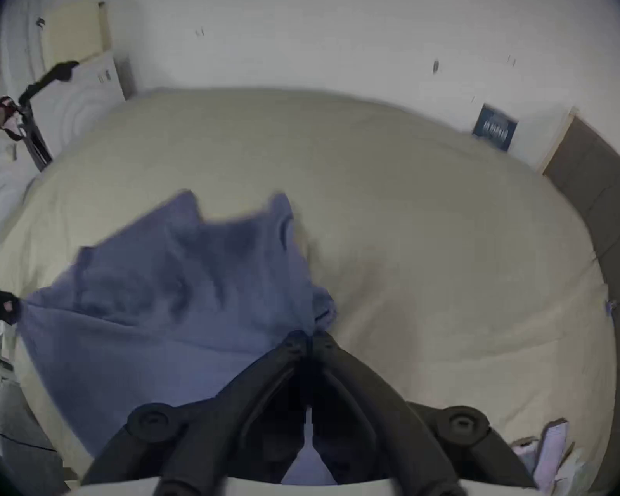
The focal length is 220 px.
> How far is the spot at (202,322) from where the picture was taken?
roughly 8.8 in
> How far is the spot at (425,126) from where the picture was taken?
roughly 26.0 in
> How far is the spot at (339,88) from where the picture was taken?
roughly 27.7 in
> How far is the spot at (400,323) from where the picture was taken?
roughly 9.7 in
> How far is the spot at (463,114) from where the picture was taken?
roughly 23.8 in
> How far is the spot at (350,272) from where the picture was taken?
roughly 11.3 in
